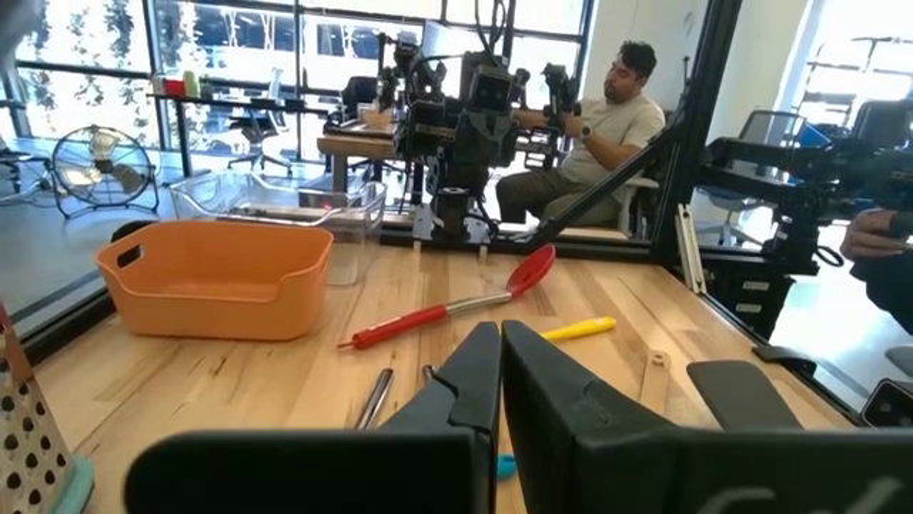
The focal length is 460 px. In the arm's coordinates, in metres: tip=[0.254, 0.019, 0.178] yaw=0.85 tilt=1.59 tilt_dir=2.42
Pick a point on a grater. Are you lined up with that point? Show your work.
Grater: pixel (46, 476)
Where the gripper would land if lowered vertically: below the picture
Offset right in the picture ≈ -0.214 m
Offset up in the picture ≈ 0.092 m
Picture right, in the arm's axes = (cos(yaw), sin(yaw)) = (cos(0.85), sin(0.85)) = (0.660, 0.751)
Picture up, in the arm's axes = (-sin(yaw), cos(yaw)) = (-0.751, 0.660)
Move = offset right × picture right + offset up × picture up = -0.214 × (0.660, 0.751) + 0.092 × (-0.751, 0.660) = (-0.210, -0.100) m
Goal = tip + move = (0.254, 0.019) + (-0.210, -0.100) = (0.044, -0.081) m
Distance to move = √((-0.210)² + (-0.100)²) = 0.233 m
Lined up (within 0.02 m)? 0.233 ≥ 0.02, so no
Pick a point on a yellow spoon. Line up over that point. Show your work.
Yellow spoon: pixel (594, 326)
Where the gripper would land if lowered vertically: below the picture
Offset right in the picture ≈ 0.157 m
Offset up in the picture ≈ 0.379 m
Picture right, in the arm's axes = (cos(yaw), sin(yaw)) = (cos(0.85), sin(0.85)) = (0.660, 0.751)
Picture up, in the arm's axes = (-sin(yaw), cos(yaw)) = (-0.751, 0.660)
Move = offset right × picture right + offset up × picture up = 0.157 × (0.660, 0.751) + 0.379 × (-0.751, 0.660) = (-0.181, 0.368) m
Goal = tip + move = (0.254, 0.019) + (-0.181, 0.368) = (0.073, 0.387) m
Distance to move = √((-0.181)² + 0.368²) = 0.410 m
Lined up before the move (within 0.02 m)? 0.410 ≥ 0.02, so no
